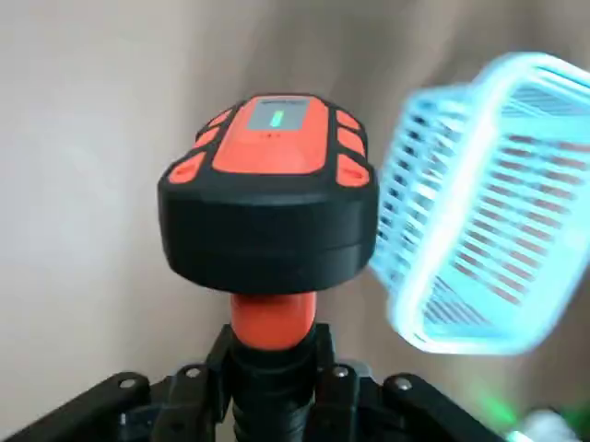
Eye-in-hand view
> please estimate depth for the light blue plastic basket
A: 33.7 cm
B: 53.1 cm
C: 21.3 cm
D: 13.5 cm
B
